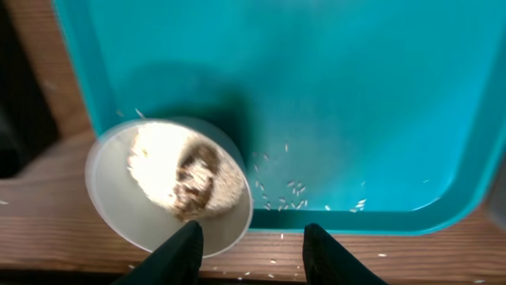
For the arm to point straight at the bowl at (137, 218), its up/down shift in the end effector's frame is 8.3cm down.
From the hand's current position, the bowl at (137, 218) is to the left.
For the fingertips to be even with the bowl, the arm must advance 9.7cm.
